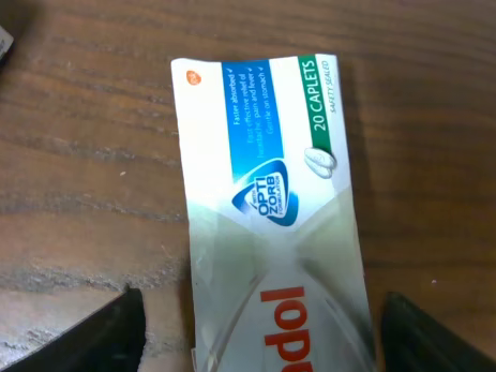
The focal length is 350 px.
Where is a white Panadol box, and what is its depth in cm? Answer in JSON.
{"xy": [285, 333], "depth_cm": 8.8}
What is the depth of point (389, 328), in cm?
9.0
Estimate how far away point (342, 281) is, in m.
0.093
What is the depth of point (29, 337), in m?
0.111
